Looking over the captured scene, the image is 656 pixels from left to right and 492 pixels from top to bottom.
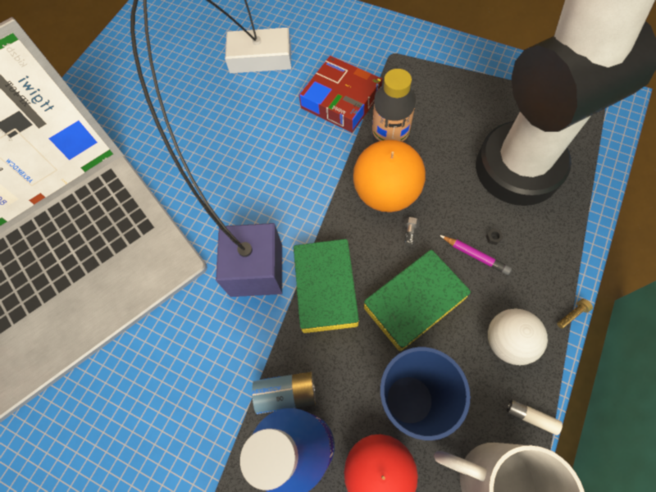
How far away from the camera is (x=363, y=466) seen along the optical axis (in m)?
0.396

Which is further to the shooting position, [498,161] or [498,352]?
[498,161]

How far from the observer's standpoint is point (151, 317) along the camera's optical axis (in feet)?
1.703

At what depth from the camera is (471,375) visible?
0.477m

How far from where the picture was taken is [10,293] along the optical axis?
1.723ft

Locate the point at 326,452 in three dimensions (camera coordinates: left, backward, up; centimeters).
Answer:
(0.1, -32.6, -15.0)

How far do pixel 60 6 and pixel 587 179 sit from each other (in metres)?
1.903

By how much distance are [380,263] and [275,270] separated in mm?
131

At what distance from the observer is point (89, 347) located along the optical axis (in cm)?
49.7

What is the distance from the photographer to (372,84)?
0.596 metres

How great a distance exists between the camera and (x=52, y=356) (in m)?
0.495

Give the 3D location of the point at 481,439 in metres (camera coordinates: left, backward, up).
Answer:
(-0.155, -0.454, -0.195)

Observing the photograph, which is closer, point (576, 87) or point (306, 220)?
point (576, 87)

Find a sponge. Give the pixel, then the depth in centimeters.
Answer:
(416, 299), 48.4 centimeters

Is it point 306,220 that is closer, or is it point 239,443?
point 239,443

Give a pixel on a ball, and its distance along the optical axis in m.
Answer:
[517,336], 0.437 m

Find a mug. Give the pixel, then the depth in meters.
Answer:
(513, 471), 0.438 meters

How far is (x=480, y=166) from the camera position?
21.68 inches

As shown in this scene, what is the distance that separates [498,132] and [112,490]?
584 millimetres

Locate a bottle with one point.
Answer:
[394,107]

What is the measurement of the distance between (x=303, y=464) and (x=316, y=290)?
0.726 ft
